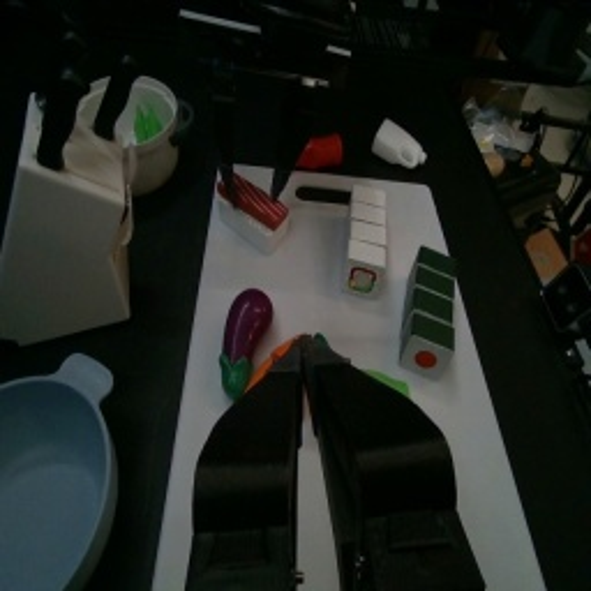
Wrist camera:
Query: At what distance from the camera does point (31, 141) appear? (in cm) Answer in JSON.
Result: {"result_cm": 23.1}
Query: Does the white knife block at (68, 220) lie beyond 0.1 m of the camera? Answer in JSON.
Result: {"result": true}
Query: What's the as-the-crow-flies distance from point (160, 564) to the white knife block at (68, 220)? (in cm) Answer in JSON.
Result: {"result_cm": 19.1}
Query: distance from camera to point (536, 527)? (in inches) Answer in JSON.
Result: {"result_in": 11.5}
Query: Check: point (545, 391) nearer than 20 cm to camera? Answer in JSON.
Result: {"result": false}
